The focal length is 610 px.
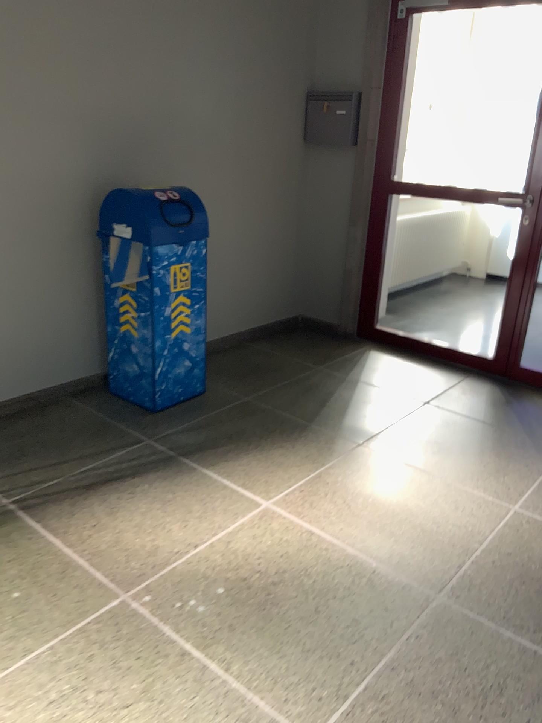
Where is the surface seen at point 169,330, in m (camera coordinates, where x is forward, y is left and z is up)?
(2.96, 0.50, 0.14)

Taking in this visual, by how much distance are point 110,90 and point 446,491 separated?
8.01 feet

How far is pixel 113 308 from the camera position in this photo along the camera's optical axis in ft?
10.0

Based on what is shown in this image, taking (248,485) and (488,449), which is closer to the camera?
(248,485)

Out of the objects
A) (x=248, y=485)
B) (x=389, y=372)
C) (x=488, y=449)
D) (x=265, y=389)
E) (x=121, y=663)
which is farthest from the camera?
(x=389, y=372)

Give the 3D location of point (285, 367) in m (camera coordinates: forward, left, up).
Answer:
(3.75, -0.08, -0.05)

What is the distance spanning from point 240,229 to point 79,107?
4.37ft

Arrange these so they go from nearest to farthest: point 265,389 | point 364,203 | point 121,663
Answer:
point 121,663 → point 265,389 → point 364,203

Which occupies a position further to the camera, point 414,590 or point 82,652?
point 414,590

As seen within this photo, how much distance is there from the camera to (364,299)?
425cm

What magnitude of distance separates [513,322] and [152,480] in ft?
7.68

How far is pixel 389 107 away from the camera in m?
3.88

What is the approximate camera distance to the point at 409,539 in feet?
7.29

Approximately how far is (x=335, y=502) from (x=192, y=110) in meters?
2.29

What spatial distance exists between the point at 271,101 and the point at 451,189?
4.16 ft

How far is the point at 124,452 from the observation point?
8.85 feet

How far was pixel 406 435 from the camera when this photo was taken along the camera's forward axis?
2.99 m

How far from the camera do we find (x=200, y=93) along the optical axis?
3398mm

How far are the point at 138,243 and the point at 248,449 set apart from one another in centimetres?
108

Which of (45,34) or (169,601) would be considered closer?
(169,601)

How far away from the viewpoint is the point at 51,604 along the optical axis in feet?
6.05

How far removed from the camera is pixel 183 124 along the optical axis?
3.36 meters

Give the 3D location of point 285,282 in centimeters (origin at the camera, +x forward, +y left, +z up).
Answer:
(446, -10, 57)
